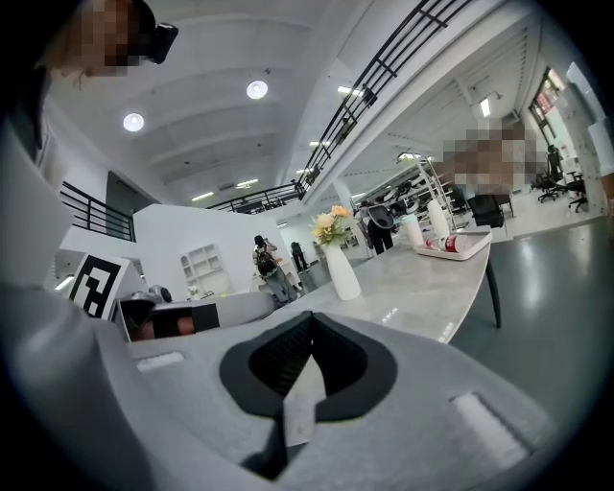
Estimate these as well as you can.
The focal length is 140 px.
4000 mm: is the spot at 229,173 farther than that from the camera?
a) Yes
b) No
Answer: a)
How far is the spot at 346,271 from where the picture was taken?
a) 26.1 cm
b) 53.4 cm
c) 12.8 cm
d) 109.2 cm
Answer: b)
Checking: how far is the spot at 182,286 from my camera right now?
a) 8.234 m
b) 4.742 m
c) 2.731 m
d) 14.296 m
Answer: c)
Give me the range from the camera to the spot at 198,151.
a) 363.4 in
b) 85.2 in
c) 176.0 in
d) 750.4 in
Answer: c)
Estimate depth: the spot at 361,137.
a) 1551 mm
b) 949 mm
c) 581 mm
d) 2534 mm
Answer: d)
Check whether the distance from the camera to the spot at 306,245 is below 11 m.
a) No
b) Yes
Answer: b)
